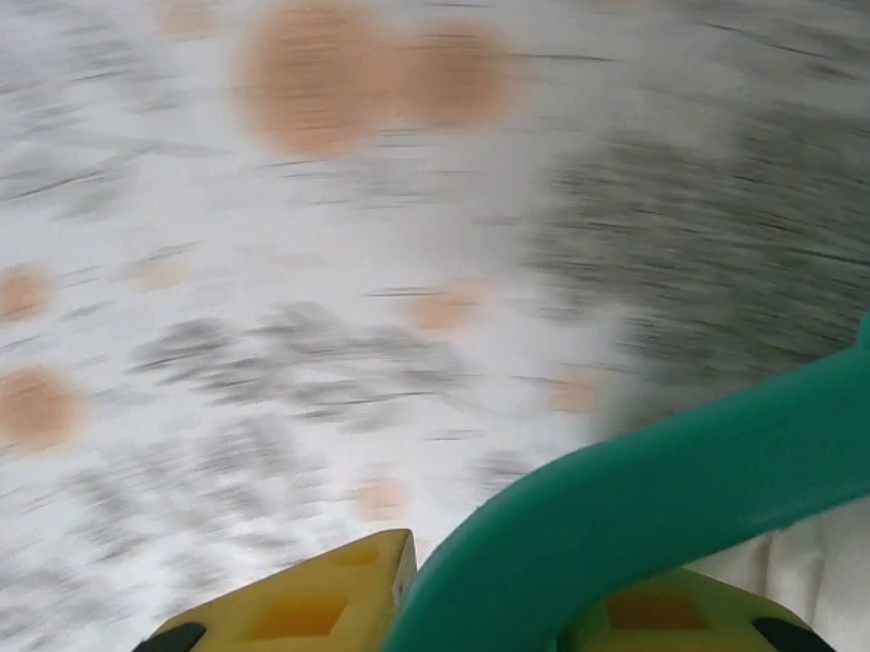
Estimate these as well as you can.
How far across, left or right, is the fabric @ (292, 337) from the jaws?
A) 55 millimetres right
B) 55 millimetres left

B

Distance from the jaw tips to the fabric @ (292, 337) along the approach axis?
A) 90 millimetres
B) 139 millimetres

A

